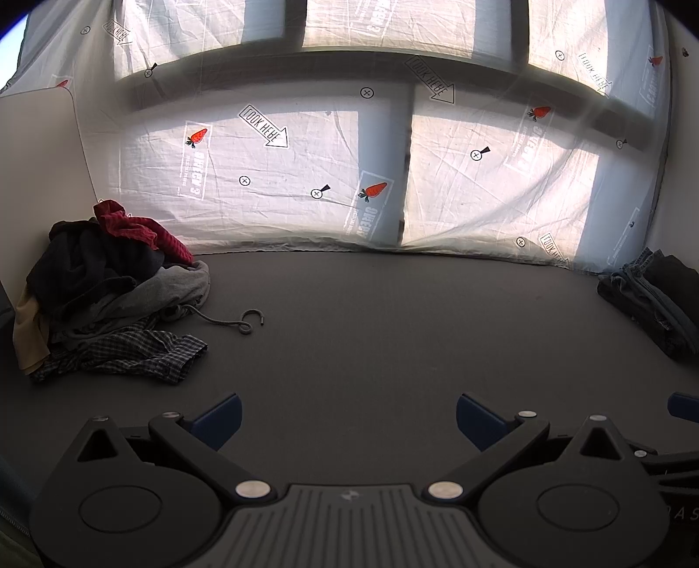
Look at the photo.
Q1. Compute the depth of the dark grey table @ 371,314 in camera coordinates.
A1. 62.6 cm.

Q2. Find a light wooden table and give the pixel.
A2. I can't answer that: there isn't a light wooden table in the photo.

Q3. How far is the checked shirt @ 144,350 away from the point at 335,360?
A3. 33.9 cm.

Q4. Locate the grey drawstring with one point.
A4. 231,323

